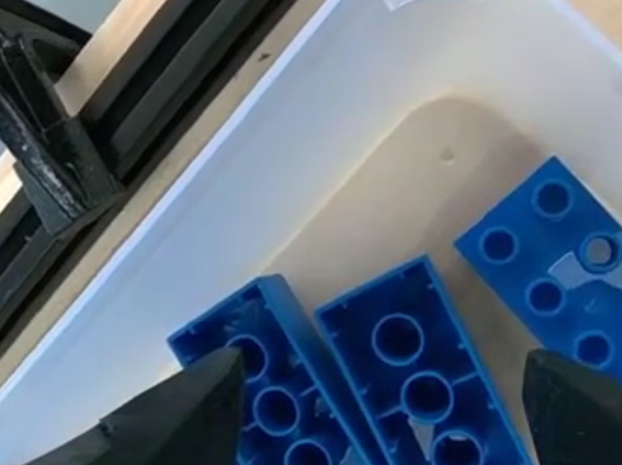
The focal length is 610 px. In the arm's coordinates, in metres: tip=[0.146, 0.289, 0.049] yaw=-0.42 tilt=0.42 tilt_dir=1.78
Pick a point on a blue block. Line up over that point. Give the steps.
Blue block: at (432, 406)
Where the gripper would land: (423, 350)
Error right in the image ≈ 0.002 m
Error up in the image ≈ -0.014 m
Image right, in the arm's axes = (cos(yaw), sin(yaw)) = (cos(-0.42), sin(-0.42)) = (0.913, -0.408)
Image up, in the arm's axes = (-sin(yaw), cos(yaw)) = (0.408, 0.913)
Move = error right * image right + error up * image up = 0.002 * (0.913, -0.408) + (-0.014) * (0.408, 0.913) = (-0.004, -0.014) m
New position = tip + move = (0.146, 0.289) + (-0.004, -0.014) = (0.142, 0.275) m
Distance to move = sqrt((-0.004)^2 + (-0.014)^2) = 0.015 m
Lined up before the move (within 0.02 m)? 0.015 < 0.02, so yes
